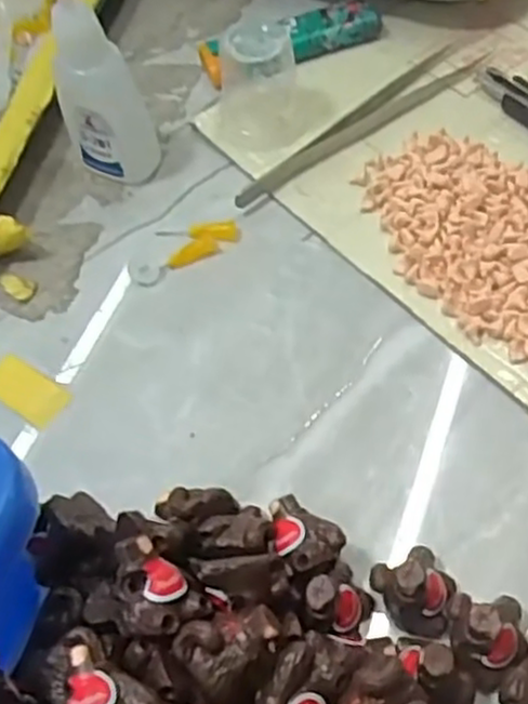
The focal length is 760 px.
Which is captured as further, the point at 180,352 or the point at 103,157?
the point at 103,157

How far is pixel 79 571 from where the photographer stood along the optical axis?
0.654ft

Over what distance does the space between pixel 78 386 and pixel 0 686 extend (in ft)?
0.34

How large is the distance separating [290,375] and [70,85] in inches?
5.21

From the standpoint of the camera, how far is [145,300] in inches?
10.89

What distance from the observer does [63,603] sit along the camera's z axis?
0.641ft

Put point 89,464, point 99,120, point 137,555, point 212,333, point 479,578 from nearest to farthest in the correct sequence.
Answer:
point 137,555 < point 479,578 < point 89,464 < point 212,333 < point 99,120

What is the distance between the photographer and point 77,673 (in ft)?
0.52

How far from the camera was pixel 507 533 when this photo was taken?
211mm

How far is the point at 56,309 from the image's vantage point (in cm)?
27.8

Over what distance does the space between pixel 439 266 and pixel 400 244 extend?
18 millimetres

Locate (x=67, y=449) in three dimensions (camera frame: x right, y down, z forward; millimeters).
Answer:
(-62, 31, 243)

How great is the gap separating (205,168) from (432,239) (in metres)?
0.10

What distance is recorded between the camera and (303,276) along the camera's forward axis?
0.28m

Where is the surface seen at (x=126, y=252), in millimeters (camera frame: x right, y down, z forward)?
(-51, -37, 290)

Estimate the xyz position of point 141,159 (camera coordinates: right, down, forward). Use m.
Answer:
(-0.047, -0.074, 0.304)

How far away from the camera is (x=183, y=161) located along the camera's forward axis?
318 mm

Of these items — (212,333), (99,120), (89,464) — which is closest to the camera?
(89,464)

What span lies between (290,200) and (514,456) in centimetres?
13.1

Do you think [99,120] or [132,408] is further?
[99,120]

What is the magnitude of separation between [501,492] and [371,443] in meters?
0.04

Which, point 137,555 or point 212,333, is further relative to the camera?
point 212,333

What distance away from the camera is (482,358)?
9.65 inches
